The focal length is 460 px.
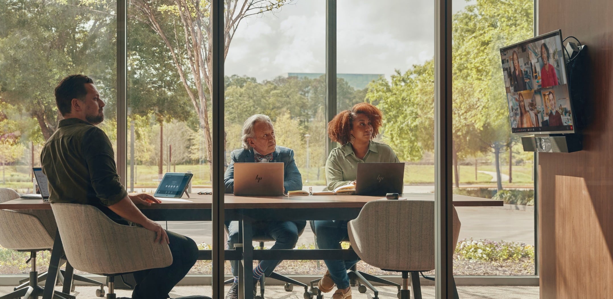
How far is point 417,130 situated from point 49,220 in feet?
7.29

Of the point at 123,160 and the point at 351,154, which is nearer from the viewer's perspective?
the point at 123,160

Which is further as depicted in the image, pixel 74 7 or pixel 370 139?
pixel 370 139

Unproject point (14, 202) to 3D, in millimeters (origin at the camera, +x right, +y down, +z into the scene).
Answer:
(-1588, 288, 2492)

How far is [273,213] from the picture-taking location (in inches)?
107

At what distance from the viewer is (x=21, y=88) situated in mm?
2521

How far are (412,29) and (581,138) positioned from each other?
124 centimetres

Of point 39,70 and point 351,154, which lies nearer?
point 39,70

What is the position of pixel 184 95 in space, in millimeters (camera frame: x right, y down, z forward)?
(-597, -265, 2254)

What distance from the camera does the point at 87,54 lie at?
245 cm

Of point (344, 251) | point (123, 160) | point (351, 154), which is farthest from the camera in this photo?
point (351, 154)

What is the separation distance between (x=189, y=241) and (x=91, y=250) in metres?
0.46

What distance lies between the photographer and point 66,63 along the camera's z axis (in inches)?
97.0

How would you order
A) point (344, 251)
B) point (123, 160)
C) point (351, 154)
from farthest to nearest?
point (351, 154)
point (344, 251)
point (123, 160)

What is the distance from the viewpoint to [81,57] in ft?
8.08

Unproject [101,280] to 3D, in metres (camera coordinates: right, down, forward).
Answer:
(-1.08, 0.69, 2.42)

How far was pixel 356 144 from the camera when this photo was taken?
3459mm

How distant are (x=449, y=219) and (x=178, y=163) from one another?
54.7 inches

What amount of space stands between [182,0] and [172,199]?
1001mm

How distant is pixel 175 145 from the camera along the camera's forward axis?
7.53 feet

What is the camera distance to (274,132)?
11.4 feet

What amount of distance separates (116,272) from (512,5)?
2807 millimetres

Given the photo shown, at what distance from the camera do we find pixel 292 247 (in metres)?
3.11
